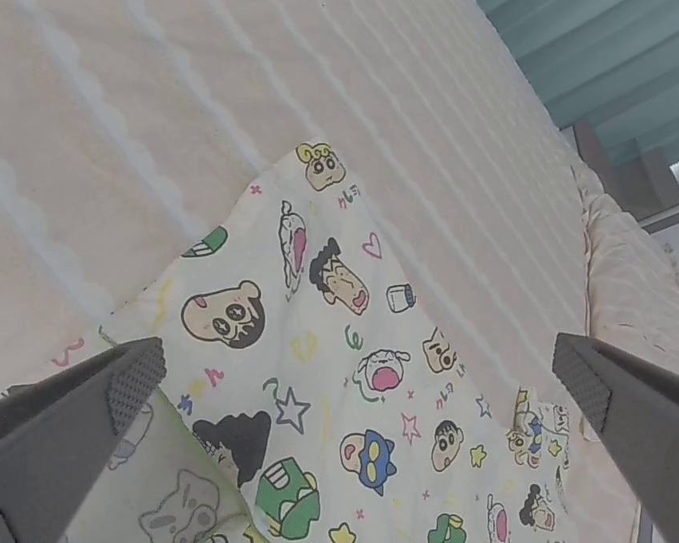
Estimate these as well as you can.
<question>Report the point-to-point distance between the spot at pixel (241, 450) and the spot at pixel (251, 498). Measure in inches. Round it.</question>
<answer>1 inch.</answer>
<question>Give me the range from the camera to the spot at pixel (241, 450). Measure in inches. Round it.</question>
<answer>9 inches.</answer>
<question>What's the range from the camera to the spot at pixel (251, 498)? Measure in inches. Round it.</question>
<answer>9 inches.</answer>
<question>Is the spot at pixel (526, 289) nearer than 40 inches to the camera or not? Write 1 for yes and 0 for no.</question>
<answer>1</answer>
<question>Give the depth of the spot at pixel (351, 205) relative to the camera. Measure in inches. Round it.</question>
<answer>14 inches.</answer>
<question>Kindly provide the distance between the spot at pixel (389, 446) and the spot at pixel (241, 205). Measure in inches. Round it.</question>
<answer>8 inches.</answer>
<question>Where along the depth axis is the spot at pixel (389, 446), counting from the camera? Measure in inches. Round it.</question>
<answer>13 inches.</answer>
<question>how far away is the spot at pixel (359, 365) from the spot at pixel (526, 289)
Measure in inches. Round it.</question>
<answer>14 inches.</answer>
